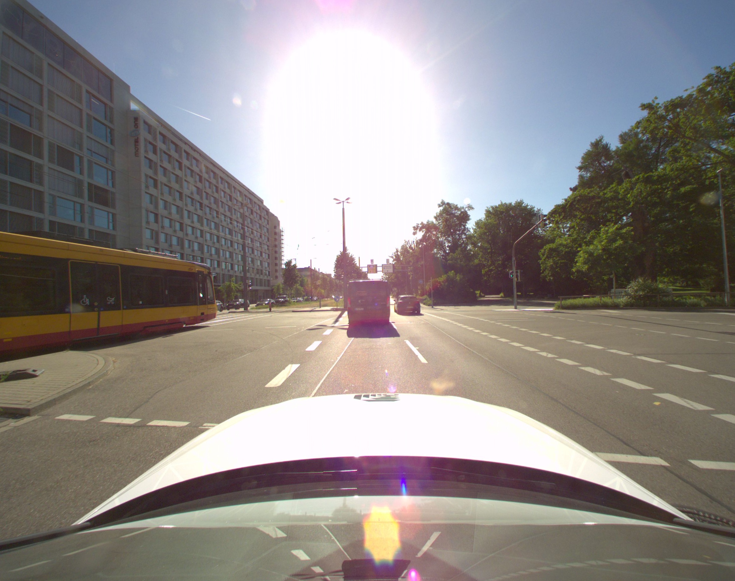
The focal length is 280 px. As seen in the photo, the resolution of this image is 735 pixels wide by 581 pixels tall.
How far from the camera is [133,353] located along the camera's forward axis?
7.30 meters

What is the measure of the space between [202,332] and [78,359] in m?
5.70

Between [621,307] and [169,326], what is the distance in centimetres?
2620

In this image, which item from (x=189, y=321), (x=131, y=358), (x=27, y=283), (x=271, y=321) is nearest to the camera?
(x=131, y=358)

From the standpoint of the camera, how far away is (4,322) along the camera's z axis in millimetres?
6760

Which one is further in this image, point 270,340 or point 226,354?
point 270,340

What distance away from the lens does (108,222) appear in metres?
39.3

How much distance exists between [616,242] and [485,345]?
19254mm

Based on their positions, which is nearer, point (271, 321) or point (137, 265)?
point (137, 265)

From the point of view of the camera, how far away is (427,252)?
4856cm

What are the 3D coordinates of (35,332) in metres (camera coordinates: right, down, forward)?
(-9.02, 1.16, 7.35)

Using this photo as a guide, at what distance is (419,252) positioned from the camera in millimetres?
48308

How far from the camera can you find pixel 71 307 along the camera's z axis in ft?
26.9

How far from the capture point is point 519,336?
8.89 m

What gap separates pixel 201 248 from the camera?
56372 mm

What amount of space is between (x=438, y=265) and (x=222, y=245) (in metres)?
50.6

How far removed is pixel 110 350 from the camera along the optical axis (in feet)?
26.0

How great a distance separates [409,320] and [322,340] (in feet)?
21.9

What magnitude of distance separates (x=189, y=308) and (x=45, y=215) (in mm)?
35784

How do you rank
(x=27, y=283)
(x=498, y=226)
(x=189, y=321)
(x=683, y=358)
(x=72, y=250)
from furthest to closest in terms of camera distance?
1. (x=498, y=226)
2. (x=189, y=321)
3. (x=72, y=250)
4. (x=27, y=283)
5. (x=683, y=358)

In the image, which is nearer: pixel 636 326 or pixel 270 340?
pixel 270 340

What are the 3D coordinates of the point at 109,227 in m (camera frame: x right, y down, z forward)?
(-37.79, -8.72, 39.41)

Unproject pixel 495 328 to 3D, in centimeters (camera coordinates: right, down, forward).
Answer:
(481, 155, 1080)
